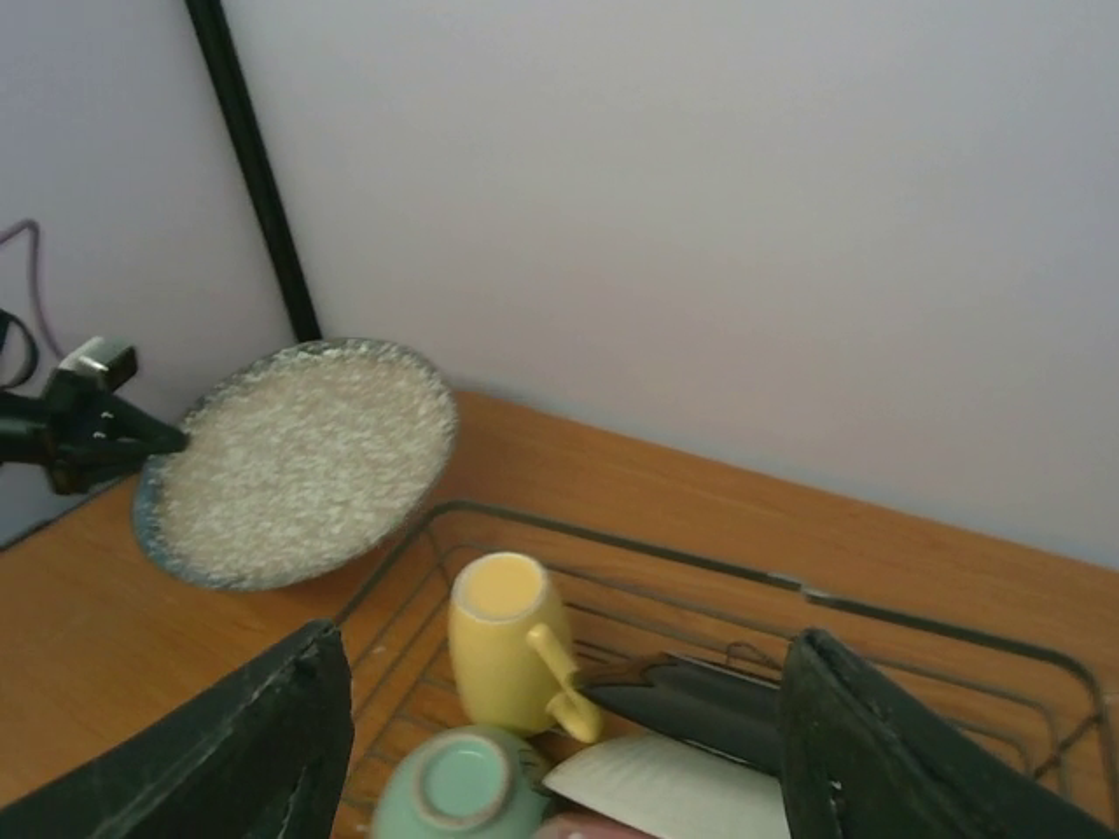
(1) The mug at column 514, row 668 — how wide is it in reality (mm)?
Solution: 77 millimetres
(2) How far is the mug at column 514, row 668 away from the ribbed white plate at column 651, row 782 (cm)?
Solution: 15.8 centimetres
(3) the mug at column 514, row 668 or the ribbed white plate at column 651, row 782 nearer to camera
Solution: the ribbed white plate
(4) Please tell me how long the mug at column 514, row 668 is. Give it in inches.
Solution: 4.6 inches
